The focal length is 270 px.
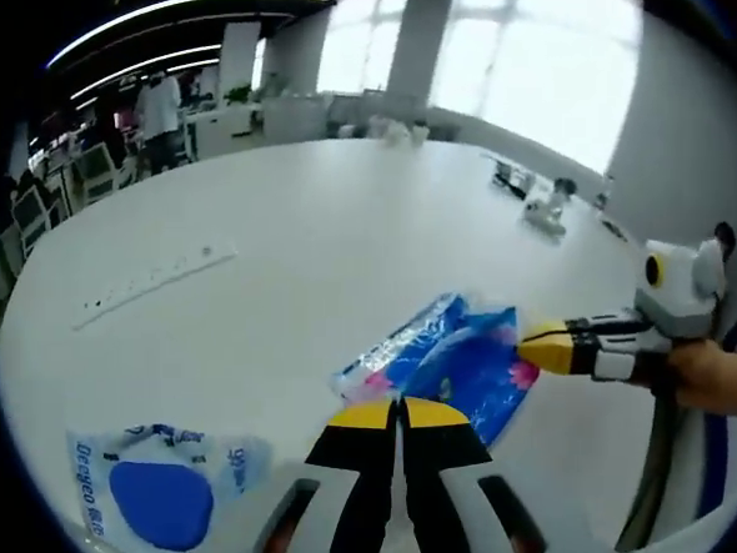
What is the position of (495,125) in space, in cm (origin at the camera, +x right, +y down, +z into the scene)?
(104.2, -130.4, 179.8)

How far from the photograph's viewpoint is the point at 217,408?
0.177 metres

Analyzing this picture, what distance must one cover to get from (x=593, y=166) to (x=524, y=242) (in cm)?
170.5

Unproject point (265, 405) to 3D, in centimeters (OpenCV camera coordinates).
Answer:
(-8.8, 10.5, 18.9)

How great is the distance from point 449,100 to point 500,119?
1.871 ft

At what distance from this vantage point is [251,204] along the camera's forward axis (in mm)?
452

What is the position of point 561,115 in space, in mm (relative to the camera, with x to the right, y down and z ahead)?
(1418, -1256, 1325)

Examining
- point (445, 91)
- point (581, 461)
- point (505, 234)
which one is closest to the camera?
point (581, 461)

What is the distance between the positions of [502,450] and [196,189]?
2.332 ft

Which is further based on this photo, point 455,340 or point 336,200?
point 336,200

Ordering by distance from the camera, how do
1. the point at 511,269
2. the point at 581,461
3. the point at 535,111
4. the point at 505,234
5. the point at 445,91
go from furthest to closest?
the point at 445,91
the point at 535,111
the point at 505,234
the point at 511,269
the point at 581,461

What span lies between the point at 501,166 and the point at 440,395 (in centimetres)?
114.6

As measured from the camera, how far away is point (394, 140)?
3.234 feet

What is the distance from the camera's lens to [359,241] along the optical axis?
1.271 ft

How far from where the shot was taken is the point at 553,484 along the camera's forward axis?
0.445 feet

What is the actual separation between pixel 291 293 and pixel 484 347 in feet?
0.686

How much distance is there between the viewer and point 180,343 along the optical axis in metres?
0.216

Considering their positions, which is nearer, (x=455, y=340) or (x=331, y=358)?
(x=455, y=340)

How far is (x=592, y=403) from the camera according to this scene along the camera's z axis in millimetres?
199

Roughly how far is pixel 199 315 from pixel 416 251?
11.97 inches

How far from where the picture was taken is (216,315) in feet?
0.829

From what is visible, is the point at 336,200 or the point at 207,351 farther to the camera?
the point at 336,200

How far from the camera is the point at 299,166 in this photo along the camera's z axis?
2.094 ft
